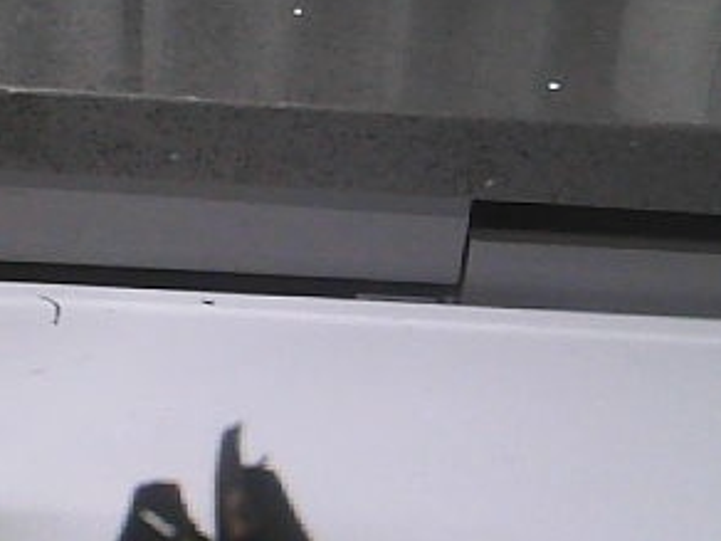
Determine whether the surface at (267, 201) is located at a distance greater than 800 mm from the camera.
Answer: no
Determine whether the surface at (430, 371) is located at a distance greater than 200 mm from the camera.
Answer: yes
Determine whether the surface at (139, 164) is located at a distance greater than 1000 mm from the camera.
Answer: no
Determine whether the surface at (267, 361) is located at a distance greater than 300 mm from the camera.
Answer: yes
